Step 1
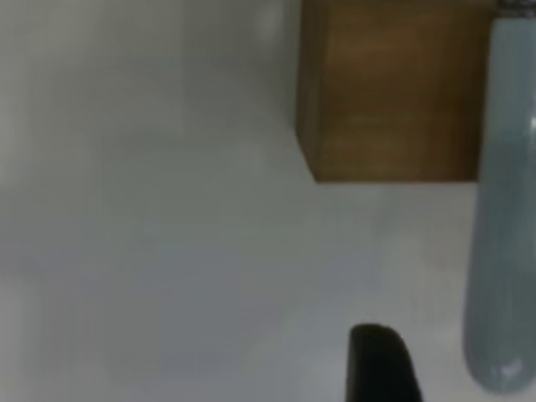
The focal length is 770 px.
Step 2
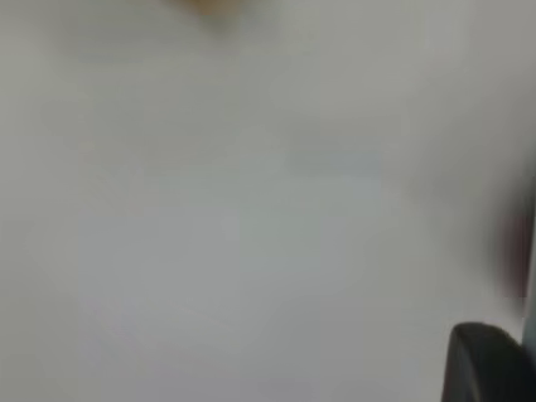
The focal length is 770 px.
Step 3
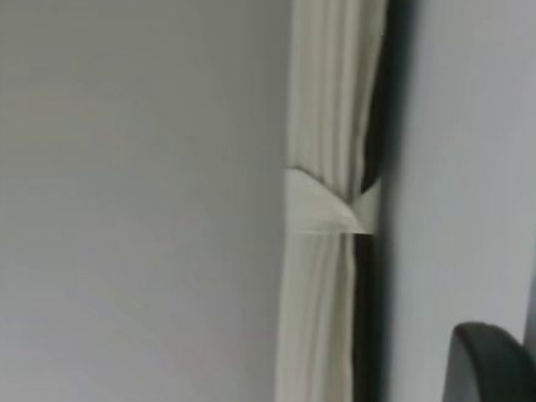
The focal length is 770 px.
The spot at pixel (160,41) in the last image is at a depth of 1319 millimetres.
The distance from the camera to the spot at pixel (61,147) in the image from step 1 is 170 millimetres.
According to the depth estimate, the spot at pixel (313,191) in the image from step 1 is 179 millimetres from the camera.
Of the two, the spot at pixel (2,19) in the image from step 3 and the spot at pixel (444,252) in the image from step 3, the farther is the spot at pixel (2,19) in the image from step 3.
